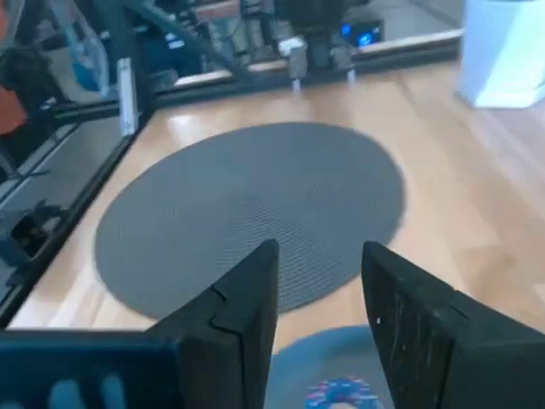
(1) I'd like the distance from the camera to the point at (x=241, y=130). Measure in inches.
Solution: about 24.1 inches
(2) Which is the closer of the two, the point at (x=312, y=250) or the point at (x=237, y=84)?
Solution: the point at (x=312, y=250)
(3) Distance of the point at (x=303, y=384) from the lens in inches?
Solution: about 9.8 inches
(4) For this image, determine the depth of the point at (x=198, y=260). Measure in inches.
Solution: about 14.9 inches
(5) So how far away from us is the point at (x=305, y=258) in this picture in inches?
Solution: about 13.8 inches
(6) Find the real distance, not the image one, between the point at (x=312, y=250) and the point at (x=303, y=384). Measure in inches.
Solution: about 5.3 inches
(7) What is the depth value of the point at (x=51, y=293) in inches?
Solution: about 15.0 inches
